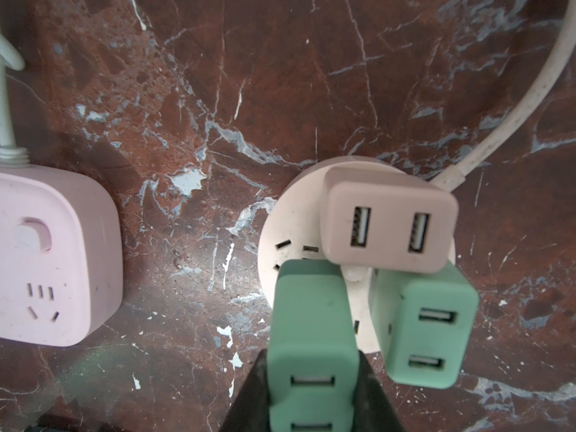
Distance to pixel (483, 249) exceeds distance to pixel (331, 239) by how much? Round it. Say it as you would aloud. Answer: seven centimetres
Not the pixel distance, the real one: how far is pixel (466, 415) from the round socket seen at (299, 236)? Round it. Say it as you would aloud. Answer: eighteen centimetres
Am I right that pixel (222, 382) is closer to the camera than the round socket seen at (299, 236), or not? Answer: no
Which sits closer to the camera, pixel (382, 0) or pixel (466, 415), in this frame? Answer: pixel (382, 0)
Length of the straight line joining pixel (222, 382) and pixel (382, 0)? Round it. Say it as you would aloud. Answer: twenty-five centimetres
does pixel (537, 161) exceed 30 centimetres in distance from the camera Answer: no
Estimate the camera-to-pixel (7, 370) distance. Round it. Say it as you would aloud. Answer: twenty-three centimetres
